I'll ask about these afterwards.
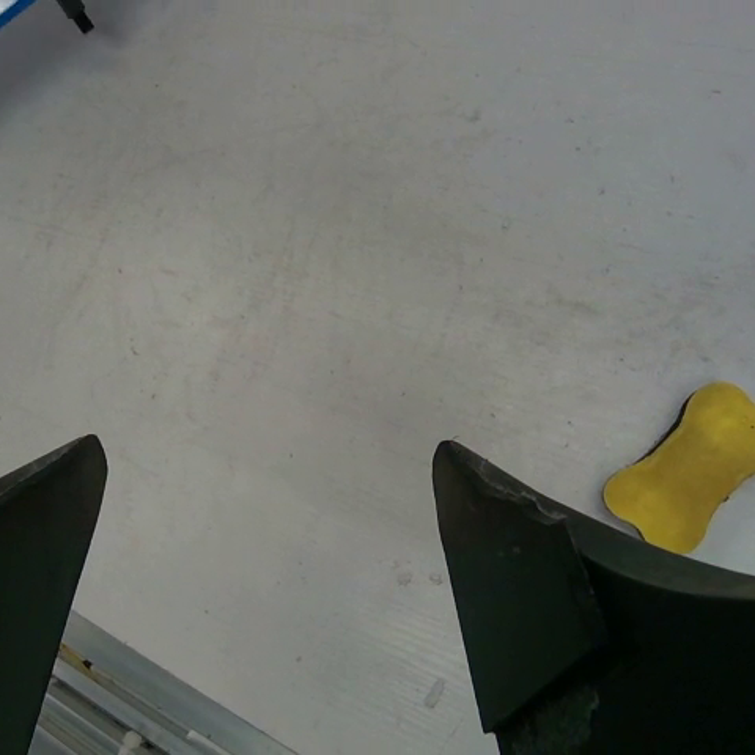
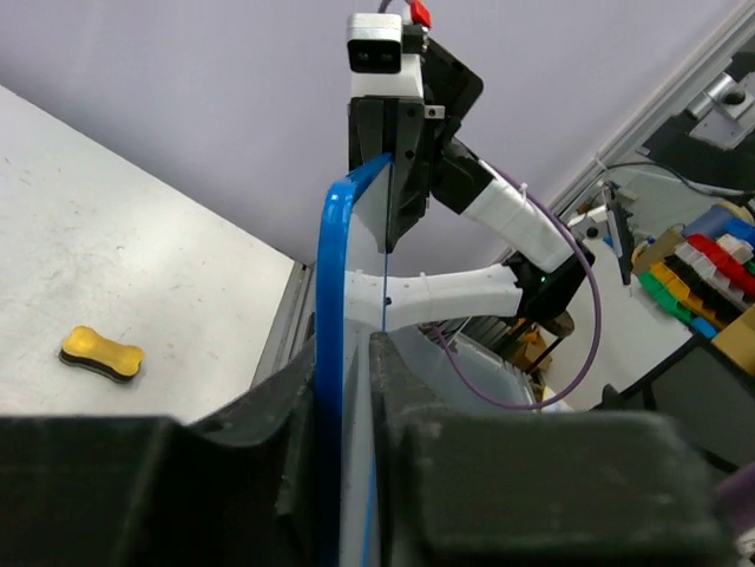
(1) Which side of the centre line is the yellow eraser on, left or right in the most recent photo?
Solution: left
